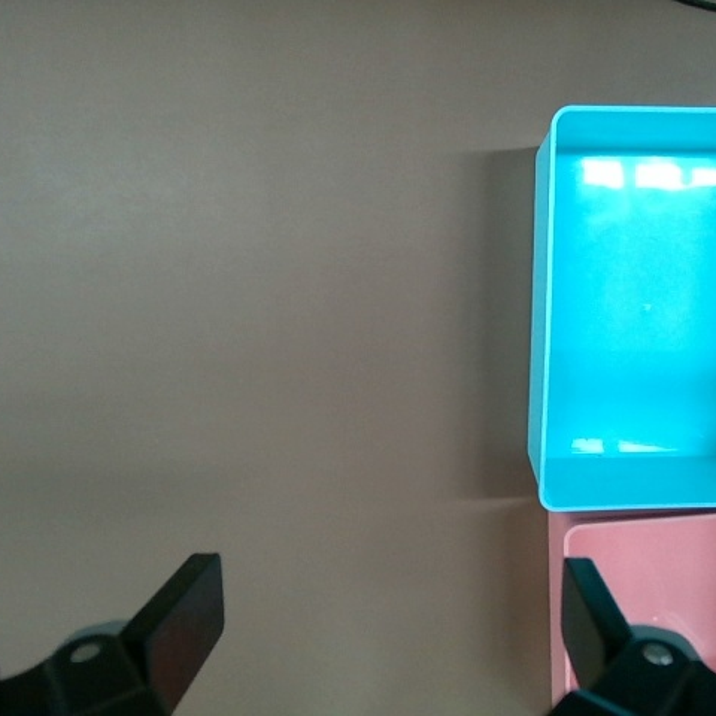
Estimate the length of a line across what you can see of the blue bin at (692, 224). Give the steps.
True span ~ 32.0 cm
Opposite edges: (688, 505), (700, 107)
Span in pixels = sqrt((700 - 688)**2 + (505 - 107)**2) = 398 px
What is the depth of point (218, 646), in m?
0.59
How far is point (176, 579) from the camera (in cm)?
13.3
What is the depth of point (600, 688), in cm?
9.5
